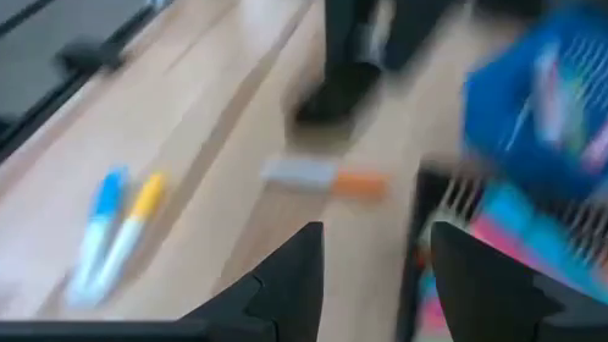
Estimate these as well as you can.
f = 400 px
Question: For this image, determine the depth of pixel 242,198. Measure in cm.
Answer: 27.8 centimetres

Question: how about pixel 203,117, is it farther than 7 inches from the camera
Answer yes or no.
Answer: Yes

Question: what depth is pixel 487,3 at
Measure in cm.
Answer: 40.7 centimetres

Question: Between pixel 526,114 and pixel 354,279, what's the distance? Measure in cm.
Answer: 19.1 centimetres

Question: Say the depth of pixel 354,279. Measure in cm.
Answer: 24.1 centimetres

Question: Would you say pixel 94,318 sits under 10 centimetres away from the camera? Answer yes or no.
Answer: No

